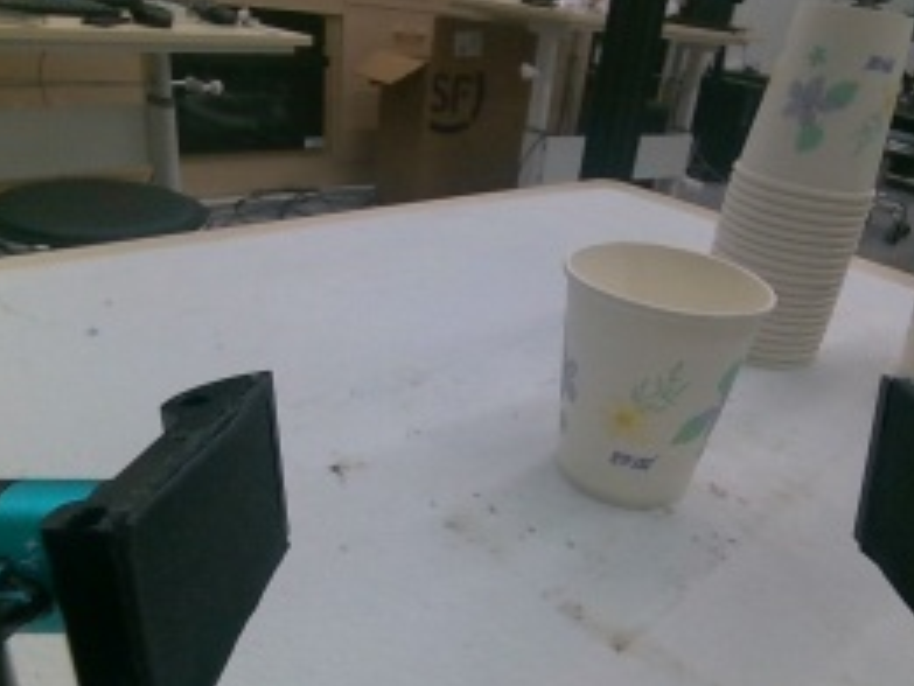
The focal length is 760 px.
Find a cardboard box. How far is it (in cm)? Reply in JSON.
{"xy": [457, 96], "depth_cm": 257.5}
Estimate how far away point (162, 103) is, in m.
1.822
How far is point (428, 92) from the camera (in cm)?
251.1
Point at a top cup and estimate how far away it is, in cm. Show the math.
Position in the image: (817, 141)
Edges: (773, 79), (891, 110)
Size in pixels = √((891 - 773)² + (110 - 79)²) = 122 px
Actual size ≈ 5.6 cm
Distance = focal length · actual size / size in pixels = 760 · 5.6 / 122 = 34.9 cm
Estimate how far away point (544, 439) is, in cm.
31.5
